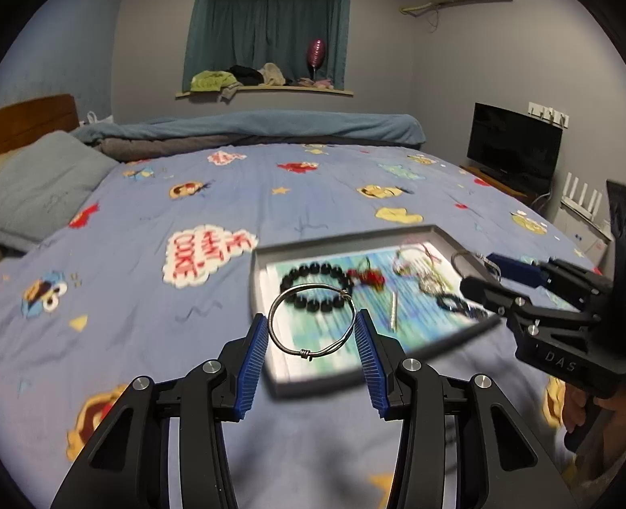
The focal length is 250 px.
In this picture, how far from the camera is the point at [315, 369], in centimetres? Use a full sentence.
Seen from the camera, the point at [315, 369] lies at a depth of 21 centimetres.

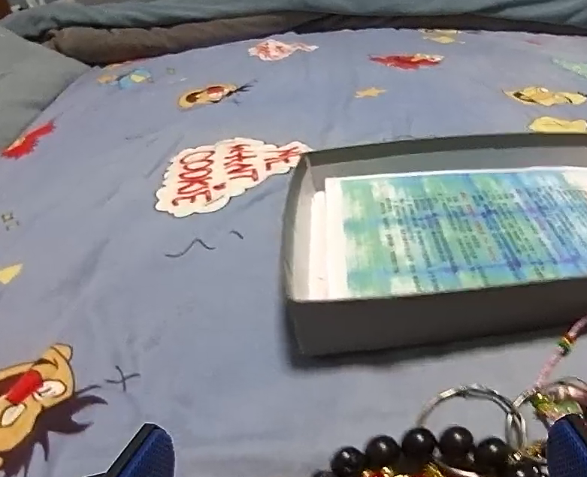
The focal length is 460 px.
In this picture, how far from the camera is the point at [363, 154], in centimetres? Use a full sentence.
Seen from the camera, the point at [363, 154] lies at a depth of 37 centimetres.

